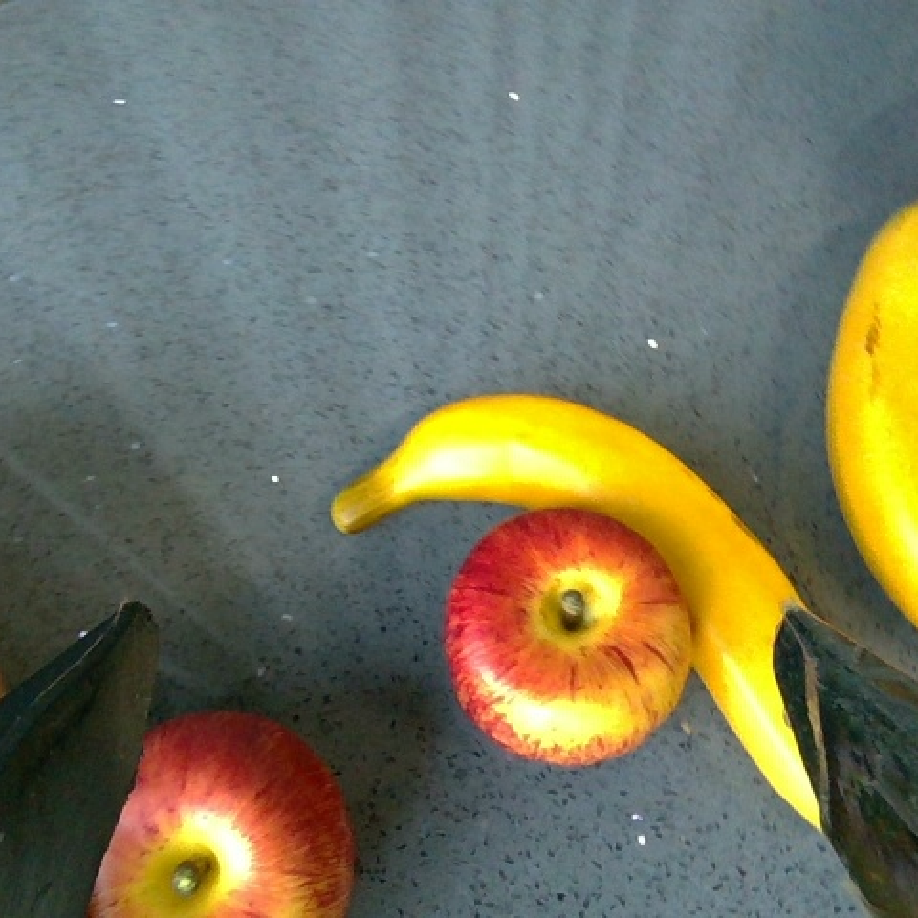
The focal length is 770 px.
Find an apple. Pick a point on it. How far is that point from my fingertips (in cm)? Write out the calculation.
Where the fingertips would meet: pixel (455, 630), depth ~ 10.2 cm
Apple: pixel (567, 611), depth ~ 20.3 cm
Forward = object depth - fingertip depth = 20.3 - 10.2 = 10.1 cm
Right of the fingertips ~ 3.9 cm
Down from the fingertips ~ 1.6 cm
Total distance = sqrt(forward**2 + right**2 + down**2) = sqrt(10.1**2 + 3.9**2 + 1.6**2) = 10.9 cm
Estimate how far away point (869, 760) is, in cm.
8.1
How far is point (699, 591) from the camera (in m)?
0.225
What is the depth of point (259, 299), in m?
0.325
